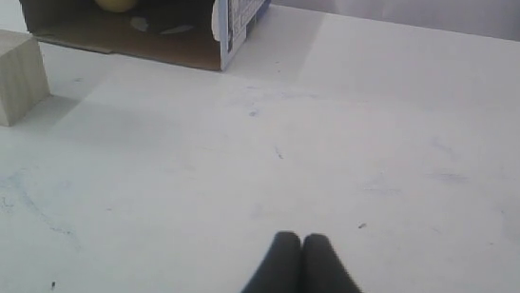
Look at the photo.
- lateral correction for the pale wooden cube: Left.
- forward reach from the fingertips to the pale wooden cube: 31.6 cm.
